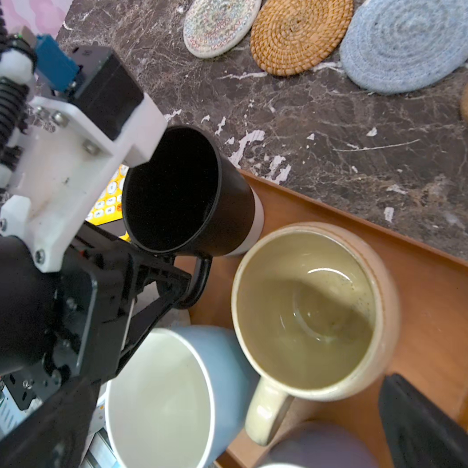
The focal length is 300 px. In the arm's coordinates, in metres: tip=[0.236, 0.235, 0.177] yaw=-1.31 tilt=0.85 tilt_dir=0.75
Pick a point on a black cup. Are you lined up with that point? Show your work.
Black cup: at (214, 212)
Spot straight below the gripper: (329, 339)
Offset right in the picture ~ -0.048 m
Offset up in the picture ~ 0.079 m
Picture right, in the arm's axes = (cos(yaw), sin(yaw)) = (cos(-1.31), sin(-1.31)) = (0.258, -0.966)
Picture up, in the arm's axes = (-sin(yaw), cos(yaw)) = (0.966, 0.258)
Move = offset right * picture right + offset up * picture up = -0.048 * (0.258, -0.966) + 0.079 * (0.966, 0.258) = (0.064, 0.067) m
Target = tip + move = (0.236, 0.235) + (0.064, 0.067) = (0.300, 0.302) m
Distance to move = sqrt(0.064**2 + 0.067**2) = 0.093 m
Lined up (within 0.02 m)? 0.093 >= 0.02, so no
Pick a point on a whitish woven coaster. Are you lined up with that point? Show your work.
Whitish woven coaster: at (418, 27)
Spot straight below the gripper: (329, 339)
Offset right in the picture ~ 0.093 m
Offset up in the picture ~ 0.234 m
Picture right, in the arm's axes = (cos(yaw), sin(yaw)) = (cos(-1.31), sin(-1.31)) = (0.258, -0.966)
Picture up, in the arm's axes = (-sin(yaw), cos(yaw)) = (0.966, 0.258)
Move = offset right * picture right + offset up * picture up = 0.093 * (0.258, -0.966) + 0.234 * (0.966, 0.258) = (0.250, -0.029) m
Target = tip + move = (0.236, 0.235) + (0.250, -0.029) = (0.486, 0.206) m
Distance to move = sqrt(0.250**2 + (-0.029)**2) = 0.252 m
Lined up (within 0.02 m)? 0.252 >= 0.02, so no
